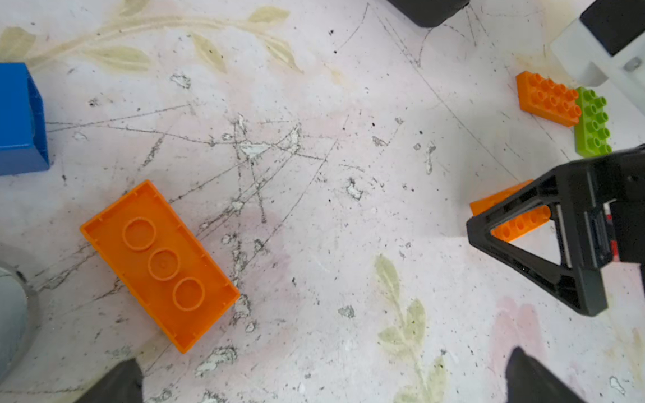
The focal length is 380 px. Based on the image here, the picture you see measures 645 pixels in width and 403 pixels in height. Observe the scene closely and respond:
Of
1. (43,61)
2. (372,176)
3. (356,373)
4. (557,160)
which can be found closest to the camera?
(43,61)

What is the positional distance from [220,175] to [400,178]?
11.4cm

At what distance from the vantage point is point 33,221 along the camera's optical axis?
0.157 m

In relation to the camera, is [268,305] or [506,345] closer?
[268,305]

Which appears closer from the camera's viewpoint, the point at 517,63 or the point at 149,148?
the point at 149,148

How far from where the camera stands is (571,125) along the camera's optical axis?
0.335m

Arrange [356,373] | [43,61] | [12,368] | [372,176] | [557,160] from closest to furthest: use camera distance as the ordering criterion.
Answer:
1. [12,368]
2. [43,61]
3. [356,373]
4. [372,176]
5. [557,160]

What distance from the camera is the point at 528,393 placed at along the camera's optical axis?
0.090 m

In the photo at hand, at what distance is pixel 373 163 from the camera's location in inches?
9.30

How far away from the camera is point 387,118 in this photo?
0.814 ft

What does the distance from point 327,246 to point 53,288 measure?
12.4 centimetres

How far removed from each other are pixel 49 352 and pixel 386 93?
0.717ft

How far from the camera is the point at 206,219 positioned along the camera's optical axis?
186mm

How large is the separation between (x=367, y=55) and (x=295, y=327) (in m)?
0.169

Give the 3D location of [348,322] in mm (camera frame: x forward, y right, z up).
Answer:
(208, 14, -60)

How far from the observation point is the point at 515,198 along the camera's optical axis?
206mm

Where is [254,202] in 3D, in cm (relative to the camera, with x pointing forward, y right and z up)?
(19.9, -3.5, 0.0)

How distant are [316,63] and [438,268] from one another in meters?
0.144

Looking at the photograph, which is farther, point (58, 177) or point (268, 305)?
point (268, 305)

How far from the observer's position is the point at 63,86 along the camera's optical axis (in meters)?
0.170

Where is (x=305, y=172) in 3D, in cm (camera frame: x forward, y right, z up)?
(21.5, -0.9, 1.6)

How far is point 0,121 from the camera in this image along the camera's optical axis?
13.2 centimetres

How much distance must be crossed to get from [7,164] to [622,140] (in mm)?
483
